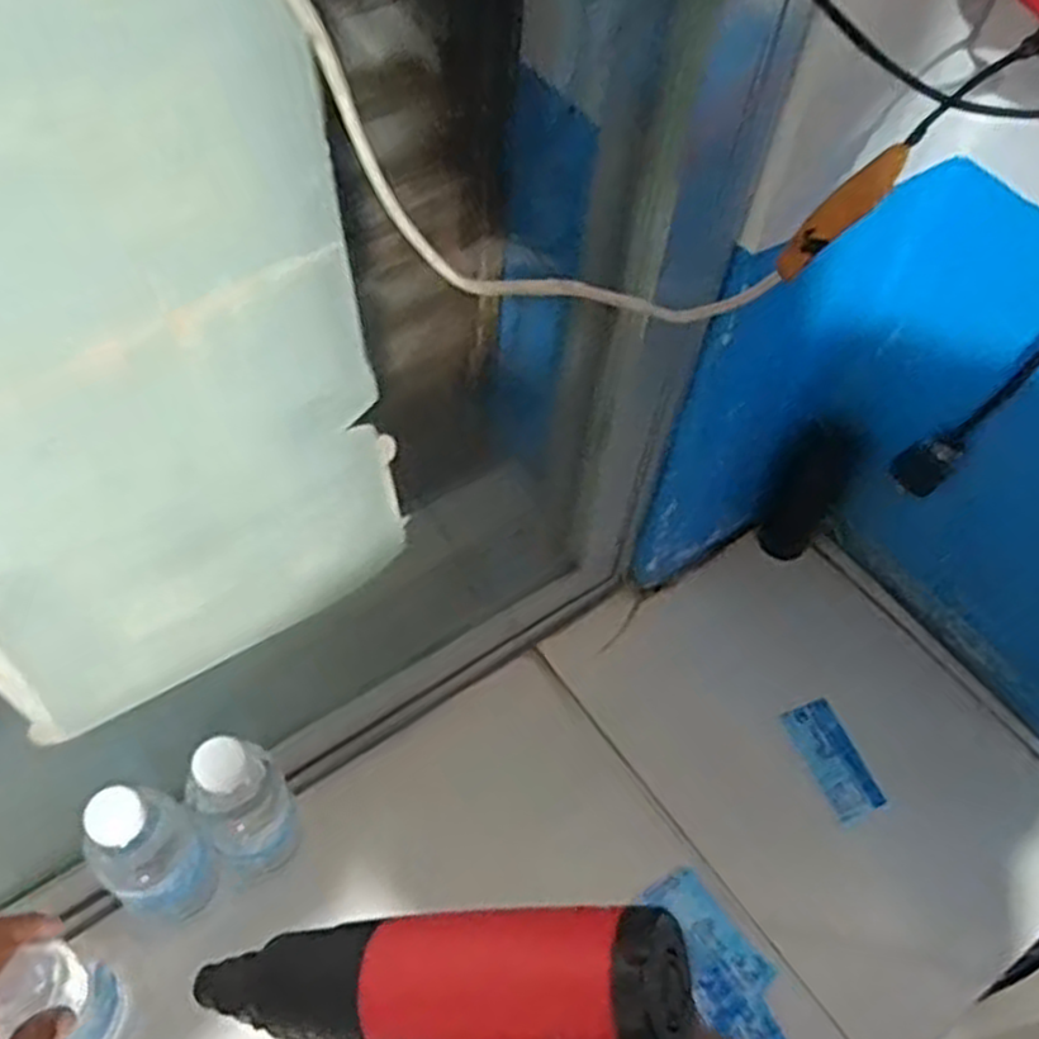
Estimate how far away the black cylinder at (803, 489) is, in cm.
88.5
